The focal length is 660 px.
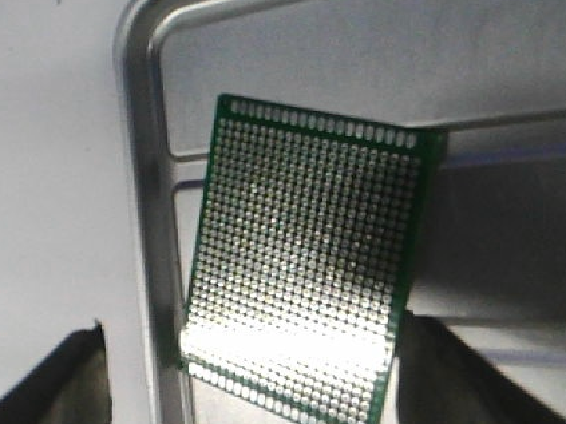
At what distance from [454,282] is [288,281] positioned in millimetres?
41

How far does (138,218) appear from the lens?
0.184m

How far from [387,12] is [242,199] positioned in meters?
0.059

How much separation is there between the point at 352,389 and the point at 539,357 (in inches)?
1.74

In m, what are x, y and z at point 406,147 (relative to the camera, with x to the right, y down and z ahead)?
(0.028, -0.015, 0.153)

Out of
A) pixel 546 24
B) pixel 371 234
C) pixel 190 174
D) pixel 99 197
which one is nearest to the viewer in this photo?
pixel 546 24

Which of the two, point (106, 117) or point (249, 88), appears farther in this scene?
point (106, 117)

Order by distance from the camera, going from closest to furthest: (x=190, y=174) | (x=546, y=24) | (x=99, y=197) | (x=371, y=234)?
1. (x=546, y=24)
2. (x=371, y=234)
3. (x=190, y=174)
4. (x=99, y=197)

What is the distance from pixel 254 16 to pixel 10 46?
0.097 meters

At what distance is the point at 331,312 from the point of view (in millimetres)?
166

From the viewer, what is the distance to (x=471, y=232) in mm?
149

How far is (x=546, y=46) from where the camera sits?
139 mm

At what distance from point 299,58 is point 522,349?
84mm

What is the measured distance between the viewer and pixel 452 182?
150mm

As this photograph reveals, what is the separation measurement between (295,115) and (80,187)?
0.265 ft

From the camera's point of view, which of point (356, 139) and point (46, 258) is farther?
point (46, 258)

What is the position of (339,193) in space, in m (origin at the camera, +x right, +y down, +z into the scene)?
(0.014, -0.005, 0.162)

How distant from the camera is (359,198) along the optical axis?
16.0 centimetres

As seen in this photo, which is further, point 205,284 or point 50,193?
point 50,193

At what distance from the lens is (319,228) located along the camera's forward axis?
0.542 ft

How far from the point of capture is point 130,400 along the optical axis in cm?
20.5

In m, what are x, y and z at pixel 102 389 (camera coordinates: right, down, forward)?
(-0.030, 0.029, 0.109)

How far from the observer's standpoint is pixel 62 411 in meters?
0.089
